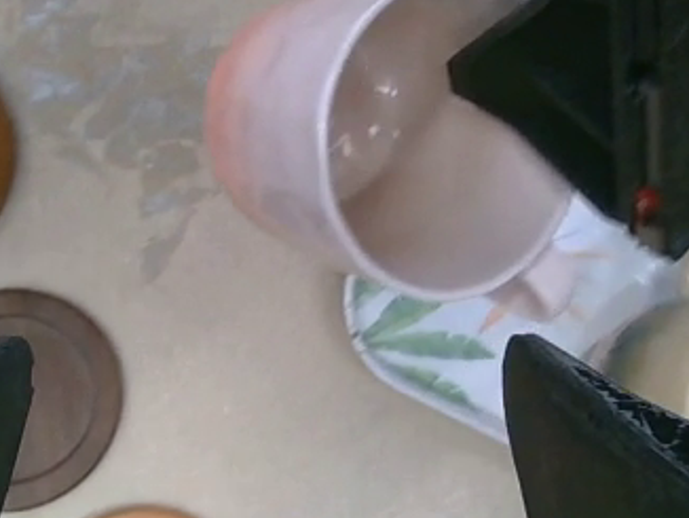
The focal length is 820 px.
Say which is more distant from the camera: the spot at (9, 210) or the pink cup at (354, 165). The spot at (9, 210).
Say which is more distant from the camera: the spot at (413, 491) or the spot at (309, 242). The spot at (413, 491).
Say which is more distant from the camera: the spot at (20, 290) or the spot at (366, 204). The spot at (20, 290).
